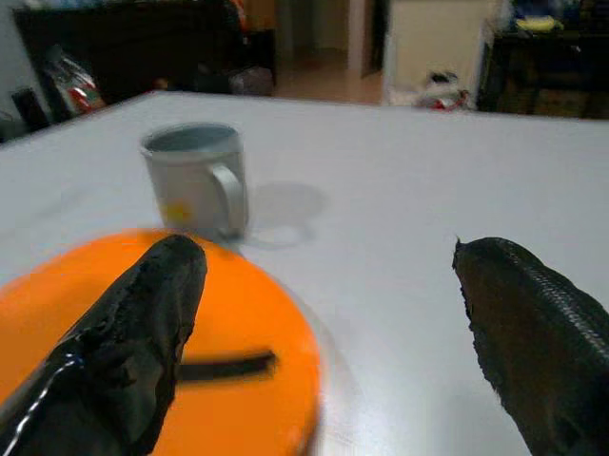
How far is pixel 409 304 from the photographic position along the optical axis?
268mm

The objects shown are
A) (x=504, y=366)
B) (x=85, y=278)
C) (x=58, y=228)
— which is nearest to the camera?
(x=504, y=366)

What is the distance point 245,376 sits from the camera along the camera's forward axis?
0.211 m

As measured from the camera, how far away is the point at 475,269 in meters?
0.090

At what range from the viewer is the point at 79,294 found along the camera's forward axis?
279 millimetres

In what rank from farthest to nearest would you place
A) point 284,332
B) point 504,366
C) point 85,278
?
1. point 85,278
2. point 284,332
3. point 504,366

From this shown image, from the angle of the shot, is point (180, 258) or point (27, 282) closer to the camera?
point (180, 258)

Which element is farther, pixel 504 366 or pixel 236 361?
pixel 236 361

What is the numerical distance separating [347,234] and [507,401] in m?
0.266

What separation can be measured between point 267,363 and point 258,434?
0.040 m

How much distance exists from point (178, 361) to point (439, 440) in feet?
0.540

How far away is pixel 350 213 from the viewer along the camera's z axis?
374mm

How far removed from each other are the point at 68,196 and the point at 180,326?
43.2 centimetres

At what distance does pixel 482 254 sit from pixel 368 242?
245 millimetres

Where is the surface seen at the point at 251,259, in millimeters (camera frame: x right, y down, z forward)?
(-45, 29, 319)

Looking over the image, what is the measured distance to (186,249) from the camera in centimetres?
8.8

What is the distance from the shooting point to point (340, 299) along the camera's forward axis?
276mm

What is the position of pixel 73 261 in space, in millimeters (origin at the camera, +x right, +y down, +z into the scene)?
(-181, 29, 300)

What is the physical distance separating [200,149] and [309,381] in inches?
9.18

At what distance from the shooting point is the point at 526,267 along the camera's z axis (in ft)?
0.251

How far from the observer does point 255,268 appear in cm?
28.5

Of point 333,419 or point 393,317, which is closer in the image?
point 333,419

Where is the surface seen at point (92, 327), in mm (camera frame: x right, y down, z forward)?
(-34, 17, 62)
